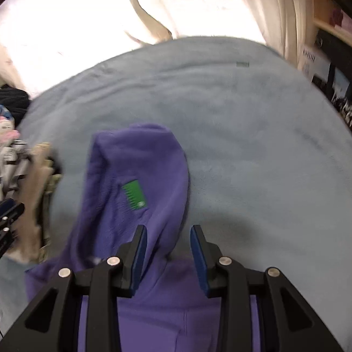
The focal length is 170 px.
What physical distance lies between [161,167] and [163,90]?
0.249 meters

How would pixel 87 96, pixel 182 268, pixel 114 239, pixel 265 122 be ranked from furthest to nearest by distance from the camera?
pixel 87 96 > pixel 265 122 > pixel 114 239 > pixel 182 268

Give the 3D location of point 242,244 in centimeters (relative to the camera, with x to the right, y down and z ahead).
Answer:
(9.3, 9.4, 20.5)

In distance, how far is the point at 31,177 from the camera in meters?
0.243

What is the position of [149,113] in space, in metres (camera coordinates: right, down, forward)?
(-0.057, -0.140, 0.350)

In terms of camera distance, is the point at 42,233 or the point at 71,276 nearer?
the point at 71,276

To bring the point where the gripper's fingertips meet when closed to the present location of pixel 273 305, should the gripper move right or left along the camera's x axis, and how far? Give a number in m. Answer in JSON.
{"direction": "right", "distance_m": 0.046}

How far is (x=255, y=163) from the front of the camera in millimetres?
256

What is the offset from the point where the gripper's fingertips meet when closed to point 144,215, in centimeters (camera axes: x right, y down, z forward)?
(-4.1, 1.3, 10.3)

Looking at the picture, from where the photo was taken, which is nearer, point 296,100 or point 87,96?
point 296,100

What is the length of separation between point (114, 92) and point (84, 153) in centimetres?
22.3

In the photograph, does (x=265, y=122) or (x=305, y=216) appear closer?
(x=305, y=216)

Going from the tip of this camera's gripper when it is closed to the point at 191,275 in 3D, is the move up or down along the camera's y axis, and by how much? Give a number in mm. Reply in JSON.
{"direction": "down", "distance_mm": 87}

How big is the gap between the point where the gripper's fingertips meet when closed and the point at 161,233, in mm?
88

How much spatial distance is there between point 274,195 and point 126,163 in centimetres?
22.8

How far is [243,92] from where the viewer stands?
33.8 centimetres

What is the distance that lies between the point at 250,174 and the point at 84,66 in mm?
966

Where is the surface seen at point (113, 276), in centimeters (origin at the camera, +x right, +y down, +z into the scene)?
(-3.0, 4.8, 6.5)

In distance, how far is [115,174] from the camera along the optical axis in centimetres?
23.1

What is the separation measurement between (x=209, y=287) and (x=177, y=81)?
453 millimetres

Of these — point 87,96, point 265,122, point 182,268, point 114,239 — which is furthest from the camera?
point 87,96

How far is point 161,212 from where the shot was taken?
0.215 metres

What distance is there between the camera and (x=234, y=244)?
0.678 ft

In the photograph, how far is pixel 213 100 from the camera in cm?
33.7

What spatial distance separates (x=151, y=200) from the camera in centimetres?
23.2

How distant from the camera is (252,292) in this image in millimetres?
62

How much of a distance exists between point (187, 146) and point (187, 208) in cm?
11.4
